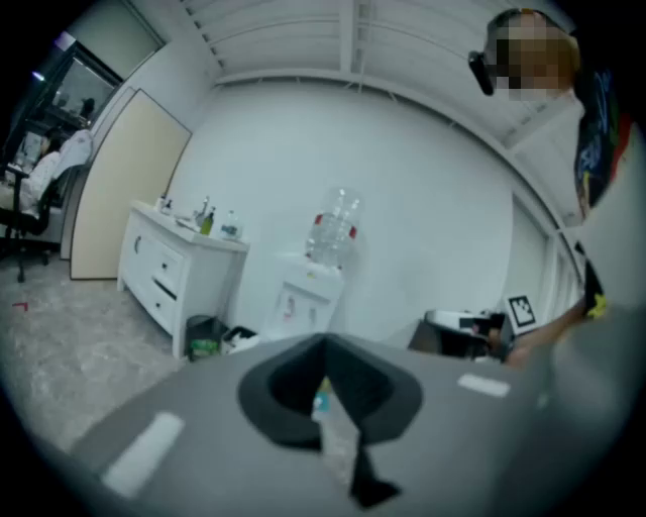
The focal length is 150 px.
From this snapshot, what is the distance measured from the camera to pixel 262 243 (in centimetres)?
105.5

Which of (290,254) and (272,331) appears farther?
(290,254)

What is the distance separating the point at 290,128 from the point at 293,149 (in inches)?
11.08

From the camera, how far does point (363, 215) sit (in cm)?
104.0

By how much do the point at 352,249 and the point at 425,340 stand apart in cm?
79.3

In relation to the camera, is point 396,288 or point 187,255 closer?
point 187,255

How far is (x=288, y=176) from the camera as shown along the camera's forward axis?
1084mm

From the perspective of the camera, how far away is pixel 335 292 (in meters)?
0.675

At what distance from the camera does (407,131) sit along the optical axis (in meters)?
1.039

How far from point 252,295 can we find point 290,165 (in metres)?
1.047

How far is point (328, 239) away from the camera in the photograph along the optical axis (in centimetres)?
75.5

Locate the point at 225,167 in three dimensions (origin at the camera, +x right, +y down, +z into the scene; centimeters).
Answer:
(-89.8, -82.9, 112.2)

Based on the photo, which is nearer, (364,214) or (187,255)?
(187,255)

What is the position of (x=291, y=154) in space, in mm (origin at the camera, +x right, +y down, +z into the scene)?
(-272, -848, 1098)

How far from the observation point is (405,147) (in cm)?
103.9

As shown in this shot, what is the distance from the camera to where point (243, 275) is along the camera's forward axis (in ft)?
3.434

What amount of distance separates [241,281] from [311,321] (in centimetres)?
66.1

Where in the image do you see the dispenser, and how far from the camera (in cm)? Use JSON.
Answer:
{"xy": [305, 296], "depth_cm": 71.7}
